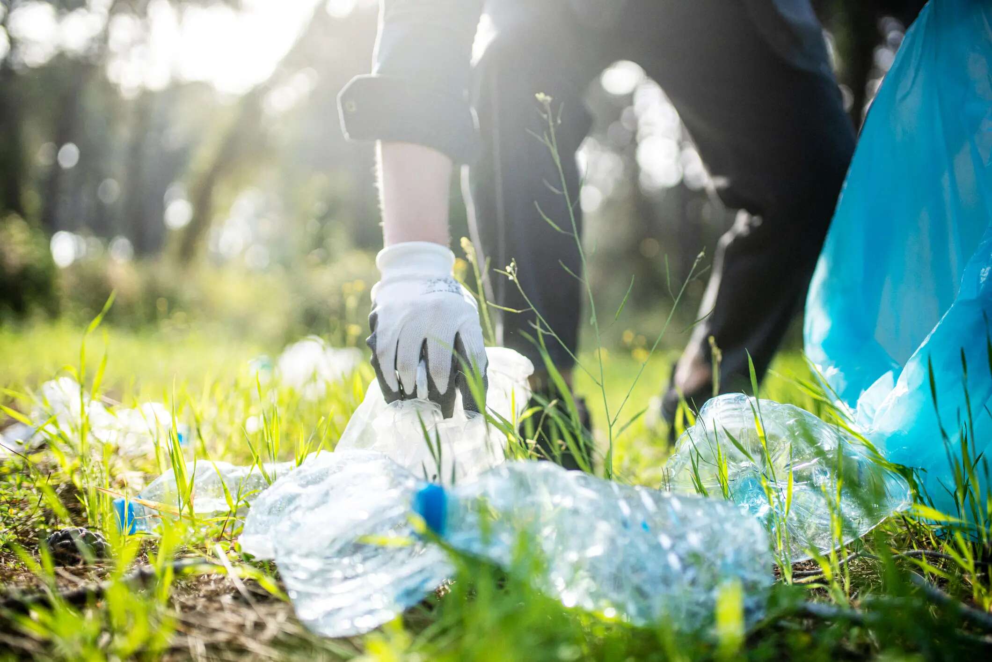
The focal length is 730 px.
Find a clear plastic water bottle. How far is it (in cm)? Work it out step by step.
Position in the image: (607, 542)
Endpoints: (414, 497), (771, 577)
Size in pixels = √((771 - 414)² + (577 - 497)²) = 366 px
Physical size ≈ 24.2 cm
Depth = focal length × physical size / size in pixels = 730 × 24.2 / 366 = 48.3 cm
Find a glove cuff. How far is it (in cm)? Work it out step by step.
Position in the image: (415, 260)
Endpoints: (375, 262), (453, 259)
Size in pixels = √((453 - 375)² + (262 - 259)²) = 78 px
Physical size ≈ 7.7 cm
Depth = focal length × physical size / size in pixels = 730 × 7.7 / 78 = 72.1 cm
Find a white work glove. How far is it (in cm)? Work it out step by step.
Position in the image: (425, 327)
Endpoints: (407, 241), (444, 416)
Size in pixels = √((444 - 407)² + (416 - 241)²) = 179 px
Physical size ≈ 16.6 cm
Depth = focal length × physical size / size in pixels = 730 × 16.6 / 179 = 67.7 cm
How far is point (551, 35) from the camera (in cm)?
90.1
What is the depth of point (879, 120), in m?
0.803
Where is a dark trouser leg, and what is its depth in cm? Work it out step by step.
Position in the image: (528, 189)
Endpoints: (524, 7), (548, 456)
Size in pixels = √((548 - 524)² + (456 - 7)²) = 450 px
Physical size ≈ 54.9 cm
Depth = focal length × physical size / size in pixels = 730 × 54.9 / 450 = 89.1 cm
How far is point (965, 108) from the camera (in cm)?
72.1
